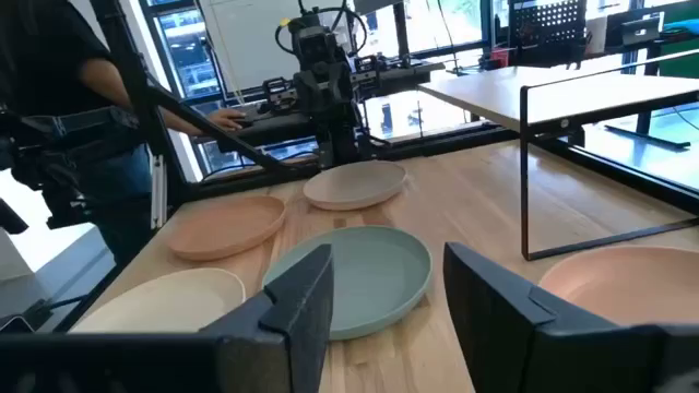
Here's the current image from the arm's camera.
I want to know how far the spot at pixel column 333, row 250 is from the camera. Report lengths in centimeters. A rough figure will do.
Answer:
Estimated at 46 cm.
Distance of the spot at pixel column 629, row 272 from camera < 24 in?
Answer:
yes
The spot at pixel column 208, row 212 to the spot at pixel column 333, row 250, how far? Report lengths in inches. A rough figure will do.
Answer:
It comes to 12 in.
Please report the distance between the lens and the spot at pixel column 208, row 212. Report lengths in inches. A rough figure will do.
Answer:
Close to 25 in.
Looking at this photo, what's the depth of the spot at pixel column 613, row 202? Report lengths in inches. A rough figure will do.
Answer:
About 18 in from the camera.
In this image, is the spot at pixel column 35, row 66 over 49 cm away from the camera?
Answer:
yes
